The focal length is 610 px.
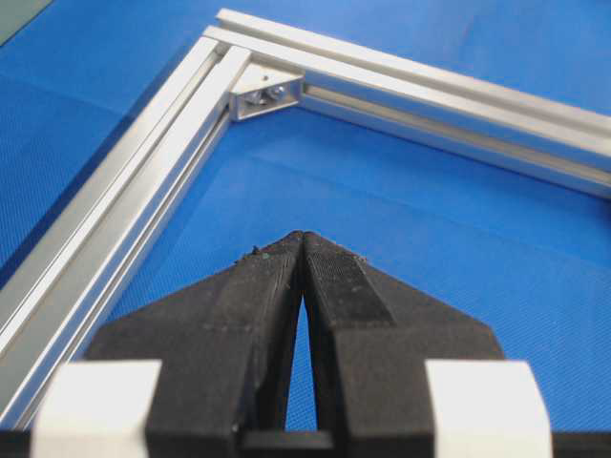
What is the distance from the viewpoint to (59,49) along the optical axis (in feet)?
1.084

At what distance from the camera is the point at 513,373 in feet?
0.219

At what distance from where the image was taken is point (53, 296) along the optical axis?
0.210 metres

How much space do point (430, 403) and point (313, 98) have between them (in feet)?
0.840

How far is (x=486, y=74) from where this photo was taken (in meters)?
0.352

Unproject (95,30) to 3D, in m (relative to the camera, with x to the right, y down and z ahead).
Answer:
(-0.113, -0.111, 0.344)

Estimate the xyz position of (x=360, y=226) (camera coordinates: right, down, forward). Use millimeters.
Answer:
(29, 1, 272)

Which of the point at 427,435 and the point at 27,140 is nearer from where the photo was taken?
the point at 427,435

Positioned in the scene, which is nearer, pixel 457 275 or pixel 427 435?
pixel 427 435

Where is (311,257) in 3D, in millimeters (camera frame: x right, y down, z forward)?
(4, 7, 126)

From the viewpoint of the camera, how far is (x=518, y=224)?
28.3 cm

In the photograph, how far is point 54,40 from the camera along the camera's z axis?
335mm

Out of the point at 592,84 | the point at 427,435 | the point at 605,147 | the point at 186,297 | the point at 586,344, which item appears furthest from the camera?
the point at 592,84

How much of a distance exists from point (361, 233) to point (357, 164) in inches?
1.65

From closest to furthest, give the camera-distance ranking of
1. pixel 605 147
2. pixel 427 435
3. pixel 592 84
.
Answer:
pixel 427 435 < pixel 605 147 < pixel 592 84

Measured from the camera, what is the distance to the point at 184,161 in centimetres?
26.2

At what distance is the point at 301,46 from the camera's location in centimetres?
30.5

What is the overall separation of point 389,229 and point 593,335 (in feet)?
0.313

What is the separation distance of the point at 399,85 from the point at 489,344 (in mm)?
234

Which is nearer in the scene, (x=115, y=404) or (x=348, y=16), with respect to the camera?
(x=115, y=404)

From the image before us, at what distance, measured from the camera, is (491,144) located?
0.295 m

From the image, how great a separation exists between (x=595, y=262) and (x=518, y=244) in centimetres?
3.8

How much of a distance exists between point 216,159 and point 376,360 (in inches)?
8.96
